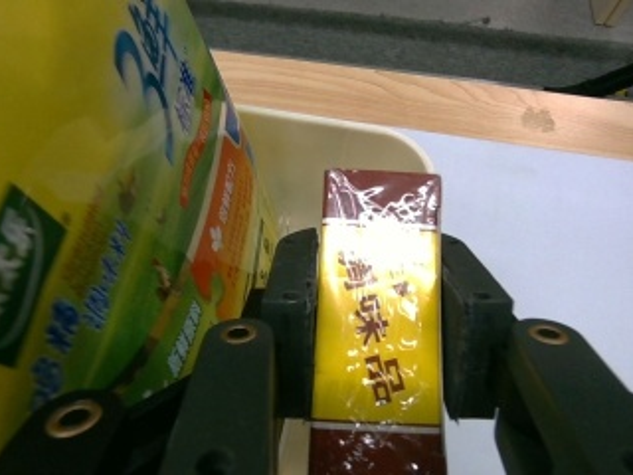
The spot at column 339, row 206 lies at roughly 0.092 m from the camera.
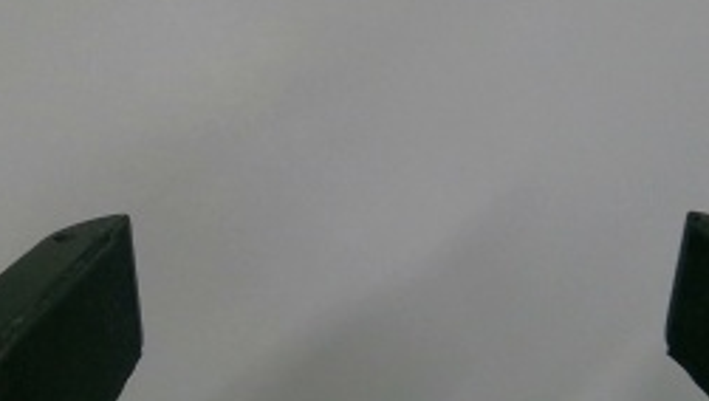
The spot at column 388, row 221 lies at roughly 0.160 m from the camera.
